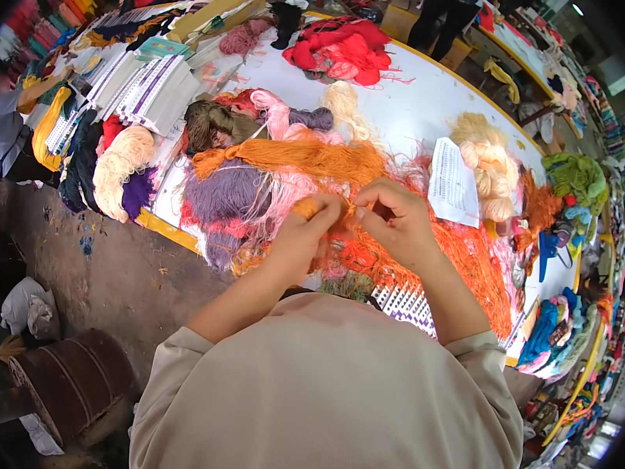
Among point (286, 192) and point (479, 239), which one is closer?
point (286, 192)

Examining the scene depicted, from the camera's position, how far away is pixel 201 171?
60.0cm

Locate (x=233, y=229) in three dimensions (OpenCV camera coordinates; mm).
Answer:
(-215, -13, 638)

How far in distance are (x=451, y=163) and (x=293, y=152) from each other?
21.29 inches

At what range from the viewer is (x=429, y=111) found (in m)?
0.805

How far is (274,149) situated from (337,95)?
1.218 ft

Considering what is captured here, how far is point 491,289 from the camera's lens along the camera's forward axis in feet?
2.384

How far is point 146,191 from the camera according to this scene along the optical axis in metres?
0.664

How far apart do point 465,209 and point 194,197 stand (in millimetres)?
853

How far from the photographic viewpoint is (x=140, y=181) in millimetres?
655

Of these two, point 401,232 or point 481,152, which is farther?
point 481,152

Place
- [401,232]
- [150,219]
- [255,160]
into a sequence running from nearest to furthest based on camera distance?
[401,232]
[255,160]
[150,219]

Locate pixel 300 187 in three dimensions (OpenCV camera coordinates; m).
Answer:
(-0.031, -0.124, 0.628)

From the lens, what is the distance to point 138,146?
24.25 inches

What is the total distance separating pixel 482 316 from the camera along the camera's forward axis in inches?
10.89

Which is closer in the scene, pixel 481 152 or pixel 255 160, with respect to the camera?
pixel 255 160

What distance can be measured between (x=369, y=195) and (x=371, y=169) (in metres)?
0.466

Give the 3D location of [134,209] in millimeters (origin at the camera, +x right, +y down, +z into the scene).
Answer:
(-602, -85, 649)

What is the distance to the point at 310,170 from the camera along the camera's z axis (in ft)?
2.150

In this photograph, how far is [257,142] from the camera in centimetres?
56.4

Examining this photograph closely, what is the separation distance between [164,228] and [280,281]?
1.970 ft

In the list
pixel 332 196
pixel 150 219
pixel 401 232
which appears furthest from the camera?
pixel 150 219

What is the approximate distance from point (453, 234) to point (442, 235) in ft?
0.163
